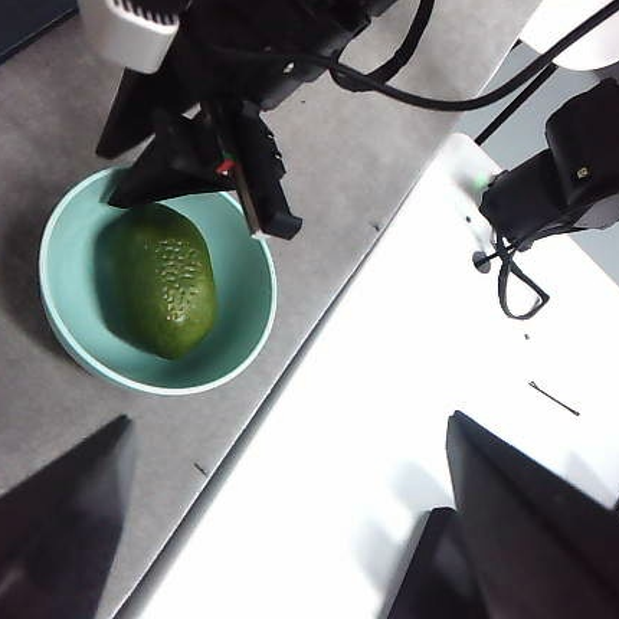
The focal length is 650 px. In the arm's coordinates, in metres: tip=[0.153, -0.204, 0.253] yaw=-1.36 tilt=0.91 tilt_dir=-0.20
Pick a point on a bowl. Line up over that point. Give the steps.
Bowl: at (75, 301)
Where the gripper would land: (69, 532)
Error right in the image ≈ -0.015 m
Error up in the image ≈ 0.111 m
Image right, in the arm's axes = (cos(yaw), sin(yaw)) = (cos(-1.36), sin(-1.36)) = (0.209, -0.978)
Image up, in the arm's axes = (-sin(yaw), cos(yaw)) = (0.978, 0.209)
Move = error right × image right + error up × image up = -0.015 × (0.209, -0.978) + 0.111 × (0.978, 0.209) = (0.105, 0.038) m
Target = tip + move = (0.153, -0.204) + (0.105, 0.038) = (0.258, -0.166) m
Distance to move = √(0.105² + 0.038²) = 0.112 m
Lined up already (within 0.02 m)? 0.112 ≥ 0.02, so no
